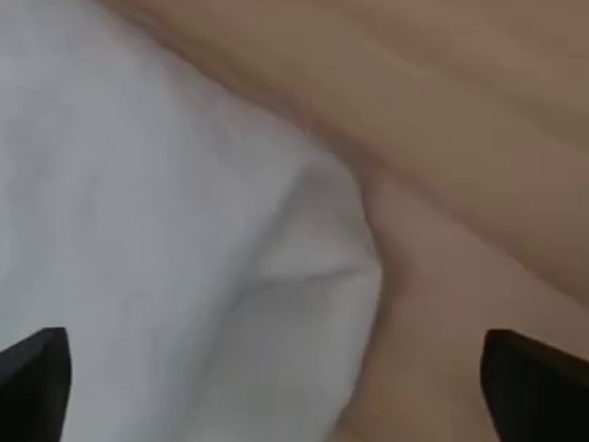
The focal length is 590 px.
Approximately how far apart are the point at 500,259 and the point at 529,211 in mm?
12

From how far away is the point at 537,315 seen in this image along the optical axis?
0.128 meters

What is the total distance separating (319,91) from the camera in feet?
0.500

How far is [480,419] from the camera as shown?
5.02 inches

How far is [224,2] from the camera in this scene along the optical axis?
6.54 inches

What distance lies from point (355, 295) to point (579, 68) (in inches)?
2.63

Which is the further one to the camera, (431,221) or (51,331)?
(431,221)

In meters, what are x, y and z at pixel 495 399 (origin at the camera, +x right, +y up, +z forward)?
(0.035, -0.032, 0.109)

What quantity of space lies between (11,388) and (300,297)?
0.072 m

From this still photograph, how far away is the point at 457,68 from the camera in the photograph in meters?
0.142

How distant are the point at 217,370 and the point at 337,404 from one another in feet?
0.097

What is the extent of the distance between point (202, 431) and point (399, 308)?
57 mm

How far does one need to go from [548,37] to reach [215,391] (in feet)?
0.360

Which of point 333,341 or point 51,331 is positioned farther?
point 333,341

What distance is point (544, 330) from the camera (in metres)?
0.127

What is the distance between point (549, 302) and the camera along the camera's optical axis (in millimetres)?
127

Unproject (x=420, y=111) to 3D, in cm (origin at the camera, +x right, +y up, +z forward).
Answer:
(2.9, 2.5, 14.3)

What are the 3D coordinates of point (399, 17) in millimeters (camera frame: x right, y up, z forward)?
(24, 49, 148)

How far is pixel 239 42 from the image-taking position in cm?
16.2

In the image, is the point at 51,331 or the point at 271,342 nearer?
the point at 51,331

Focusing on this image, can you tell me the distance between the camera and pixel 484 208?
13.5 cm
